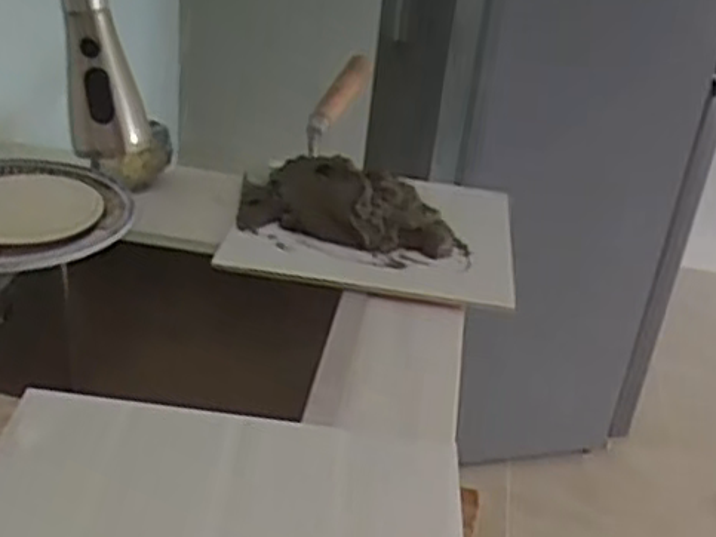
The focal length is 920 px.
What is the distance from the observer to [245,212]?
1024 mm

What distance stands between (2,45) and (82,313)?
94.7 cm

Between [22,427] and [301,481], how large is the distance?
183 mm

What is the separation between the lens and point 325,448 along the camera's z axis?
62.0 centimetres

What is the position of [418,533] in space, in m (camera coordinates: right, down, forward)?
(0.037, 0.163, 0.566)

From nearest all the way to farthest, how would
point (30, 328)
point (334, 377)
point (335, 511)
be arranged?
point (335, 511) → point (334, 377) → point (30, 328)

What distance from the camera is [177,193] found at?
107.9 centimetres

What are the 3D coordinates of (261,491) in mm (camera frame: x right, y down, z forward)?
(-61, 140, 577)

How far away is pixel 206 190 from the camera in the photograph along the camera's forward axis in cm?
107.7

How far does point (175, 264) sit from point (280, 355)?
168 millimetres

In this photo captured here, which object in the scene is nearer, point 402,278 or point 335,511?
point 335,511

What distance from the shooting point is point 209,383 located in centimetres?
85.5

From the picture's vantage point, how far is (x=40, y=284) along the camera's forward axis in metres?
0.885

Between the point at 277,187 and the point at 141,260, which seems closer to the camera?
the point at 141,260

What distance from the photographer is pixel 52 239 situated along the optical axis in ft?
2.958

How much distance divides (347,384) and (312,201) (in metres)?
0.291

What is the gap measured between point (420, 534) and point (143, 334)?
0.411 meters

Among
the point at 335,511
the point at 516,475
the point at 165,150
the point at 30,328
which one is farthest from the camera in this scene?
the point at 516,475

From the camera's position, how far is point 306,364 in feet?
2.641

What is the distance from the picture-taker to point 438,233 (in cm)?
101.4

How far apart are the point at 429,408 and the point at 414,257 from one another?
10.81 inches

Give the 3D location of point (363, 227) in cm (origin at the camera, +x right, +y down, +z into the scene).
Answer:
(0.6, -4.3, 97.8)

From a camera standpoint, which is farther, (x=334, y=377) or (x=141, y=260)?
(x=141, y=260)
